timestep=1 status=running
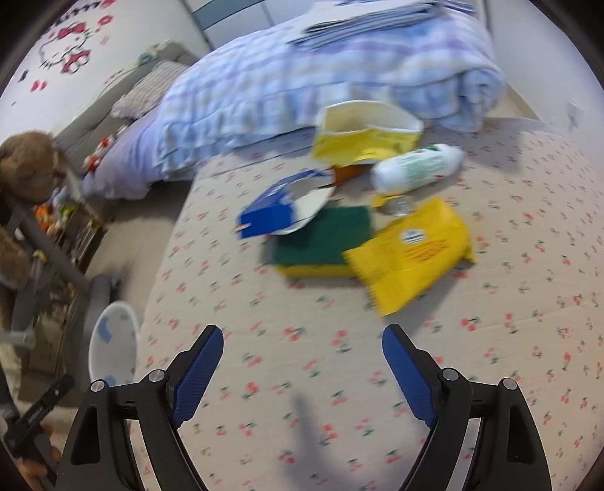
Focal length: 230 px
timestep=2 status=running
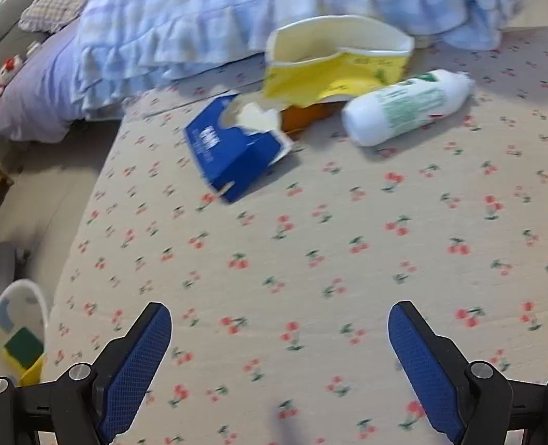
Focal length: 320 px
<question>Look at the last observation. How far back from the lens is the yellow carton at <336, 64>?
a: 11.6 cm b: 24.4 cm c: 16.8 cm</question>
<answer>b</answer>
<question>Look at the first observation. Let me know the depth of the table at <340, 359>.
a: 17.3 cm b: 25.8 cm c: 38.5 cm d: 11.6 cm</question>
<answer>a</answer>
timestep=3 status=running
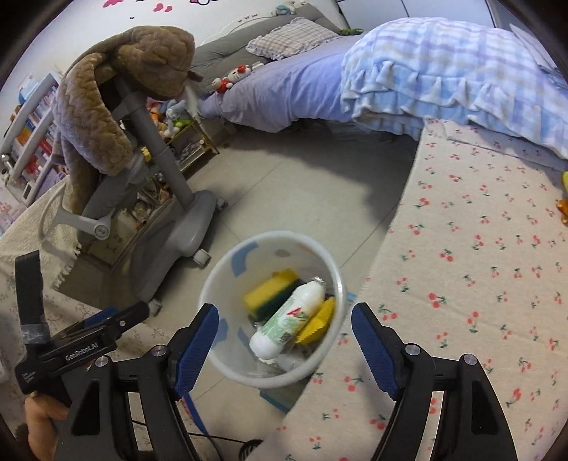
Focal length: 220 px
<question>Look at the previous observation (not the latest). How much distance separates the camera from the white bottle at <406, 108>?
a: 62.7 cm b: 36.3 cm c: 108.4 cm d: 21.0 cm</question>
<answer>d</answer>
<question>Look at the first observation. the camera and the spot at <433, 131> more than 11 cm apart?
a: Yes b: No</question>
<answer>a</answer>
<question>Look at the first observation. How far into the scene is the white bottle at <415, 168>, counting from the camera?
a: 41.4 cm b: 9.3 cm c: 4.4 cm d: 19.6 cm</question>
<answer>d</answer>
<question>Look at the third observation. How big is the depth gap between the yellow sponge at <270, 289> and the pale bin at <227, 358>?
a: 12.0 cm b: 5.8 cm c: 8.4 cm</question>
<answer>c</answer>
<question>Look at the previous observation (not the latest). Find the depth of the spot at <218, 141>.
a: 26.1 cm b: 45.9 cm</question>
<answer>a</answer>
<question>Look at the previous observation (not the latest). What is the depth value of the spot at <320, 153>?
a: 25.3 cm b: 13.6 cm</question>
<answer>a</answer>
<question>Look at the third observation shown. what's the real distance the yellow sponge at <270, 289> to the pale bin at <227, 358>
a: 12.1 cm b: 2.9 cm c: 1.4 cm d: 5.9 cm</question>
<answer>a</answer>
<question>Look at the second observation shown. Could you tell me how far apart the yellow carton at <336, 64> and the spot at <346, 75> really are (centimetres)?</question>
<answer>1.3 cm</answer>
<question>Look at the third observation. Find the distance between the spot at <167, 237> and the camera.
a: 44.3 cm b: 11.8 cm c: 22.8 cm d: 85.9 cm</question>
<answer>d</answer>
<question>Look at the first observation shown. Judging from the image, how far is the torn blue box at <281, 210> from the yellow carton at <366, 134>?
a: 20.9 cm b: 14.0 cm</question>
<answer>b</answer>
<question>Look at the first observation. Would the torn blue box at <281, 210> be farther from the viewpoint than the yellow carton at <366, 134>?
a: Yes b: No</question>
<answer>b</answer>
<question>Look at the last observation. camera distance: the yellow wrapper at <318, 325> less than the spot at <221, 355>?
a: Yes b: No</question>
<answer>a</answer>
